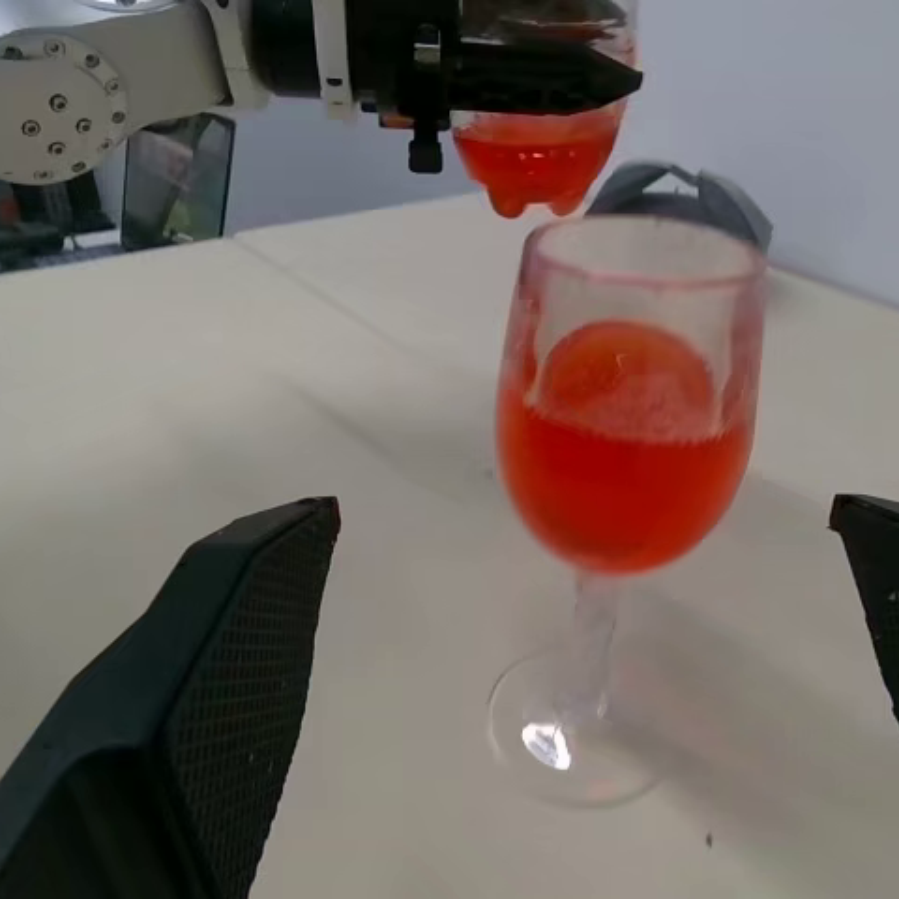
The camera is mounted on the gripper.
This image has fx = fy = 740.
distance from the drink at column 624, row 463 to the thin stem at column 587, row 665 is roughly 4.0 in
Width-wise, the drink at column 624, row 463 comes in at 2.3 in.
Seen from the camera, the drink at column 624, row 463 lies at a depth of 6.6 in.
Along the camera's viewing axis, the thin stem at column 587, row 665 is 9.6 in out.
